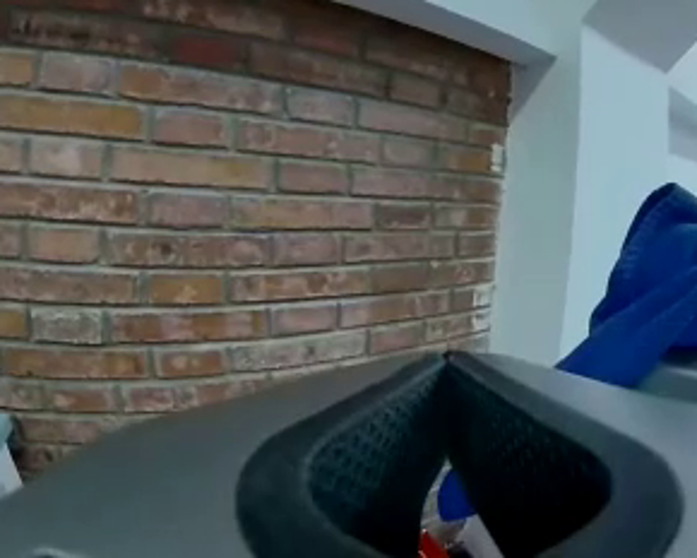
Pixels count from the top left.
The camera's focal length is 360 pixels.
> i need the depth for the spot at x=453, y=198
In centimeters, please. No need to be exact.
Estimated at 70 cm.
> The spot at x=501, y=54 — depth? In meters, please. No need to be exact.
Looks like 0.58 m.
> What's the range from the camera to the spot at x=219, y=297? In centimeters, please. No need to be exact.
Estimated at 59 cm.
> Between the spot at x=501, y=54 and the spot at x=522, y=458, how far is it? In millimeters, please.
I get 741 mm.
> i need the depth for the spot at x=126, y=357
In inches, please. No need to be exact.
22 in or so.
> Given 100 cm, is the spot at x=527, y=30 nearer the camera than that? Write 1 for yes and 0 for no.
1
